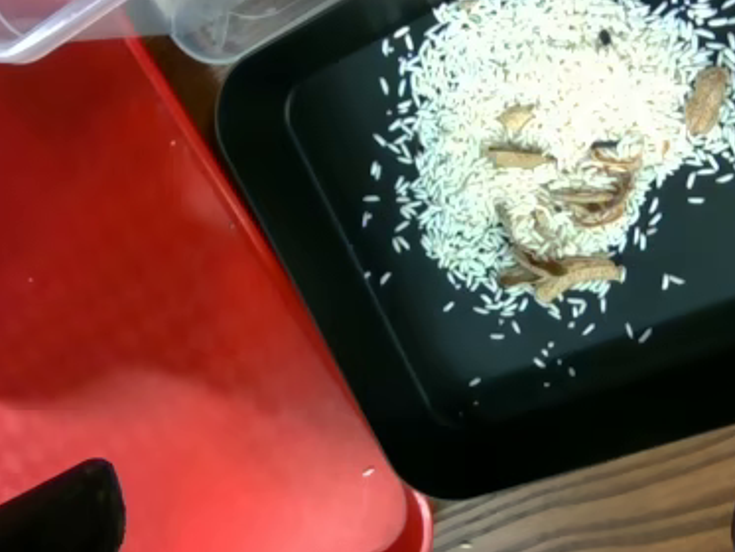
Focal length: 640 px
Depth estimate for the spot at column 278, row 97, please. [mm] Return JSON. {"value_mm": 253}
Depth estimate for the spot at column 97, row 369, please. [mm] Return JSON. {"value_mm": 330}
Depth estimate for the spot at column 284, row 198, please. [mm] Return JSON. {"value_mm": 250}
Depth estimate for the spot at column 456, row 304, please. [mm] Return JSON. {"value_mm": 268}
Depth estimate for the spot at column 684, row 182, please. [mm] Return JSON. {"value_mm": 227}
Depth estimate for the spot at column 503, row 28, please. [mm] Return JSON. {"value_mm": 227}
